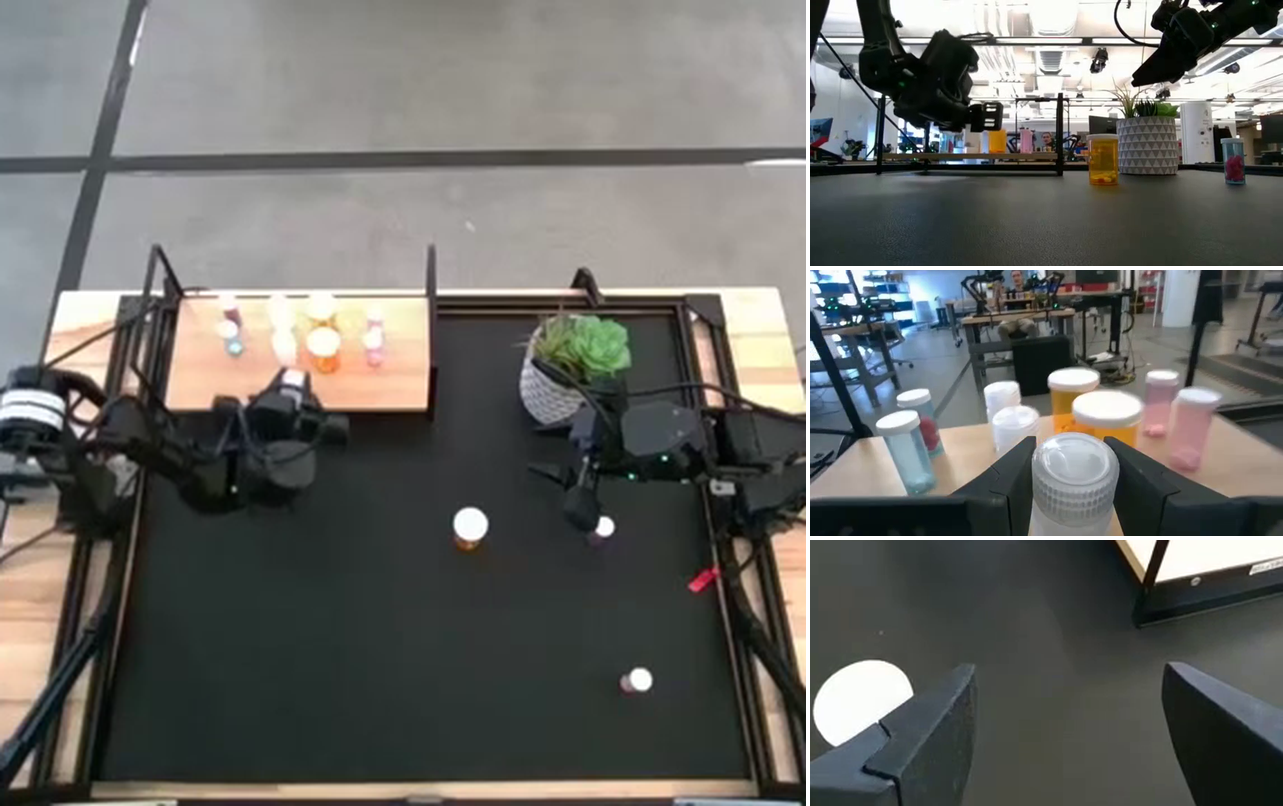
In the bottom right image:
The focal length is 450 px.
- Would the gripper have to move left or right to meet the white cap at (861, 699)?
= left
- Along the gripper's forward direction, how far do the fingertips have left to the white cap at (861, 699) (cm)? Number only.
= 15.0
